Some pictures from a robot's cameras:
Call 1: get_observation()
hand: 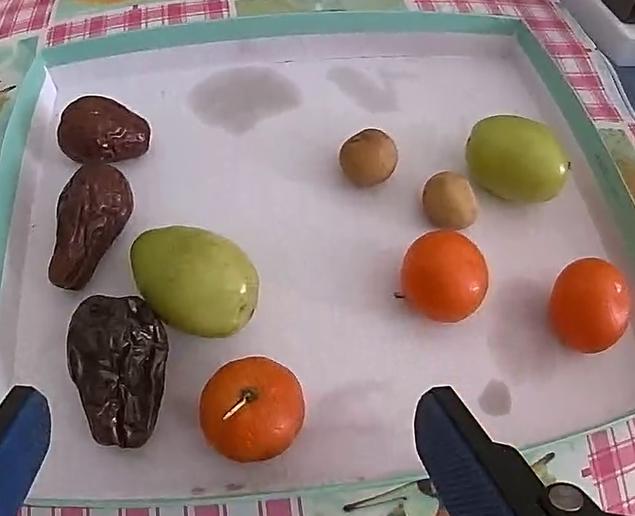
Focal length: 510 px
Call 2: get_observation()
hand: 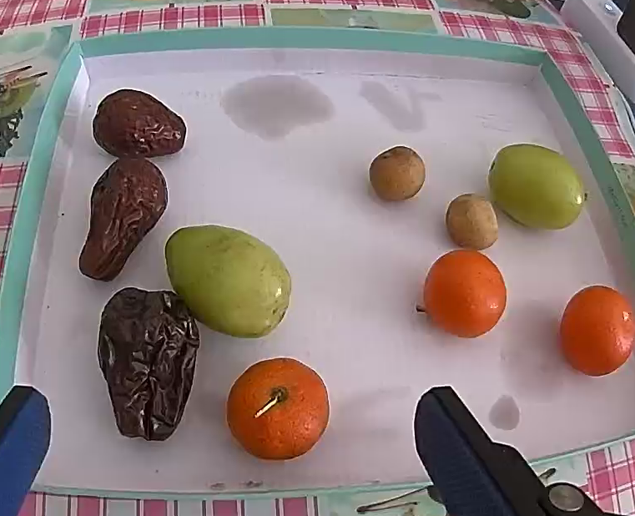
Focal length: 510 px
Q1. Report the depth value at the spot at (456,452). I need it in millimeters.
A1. 91

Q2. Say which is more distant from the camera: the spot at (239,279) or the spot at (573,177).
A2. spot at (573,177)

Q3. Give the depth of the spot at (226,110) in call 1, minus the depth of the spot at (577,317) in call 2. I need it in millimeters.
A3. 50

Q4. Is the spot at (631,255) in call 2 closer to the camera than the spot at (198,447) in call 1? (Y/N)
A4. N

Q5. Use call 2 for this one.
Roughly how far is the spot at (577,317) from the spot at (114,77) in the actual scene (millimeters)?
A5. 266

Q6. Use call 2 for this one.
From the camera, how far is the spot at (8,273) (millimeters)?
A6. 171

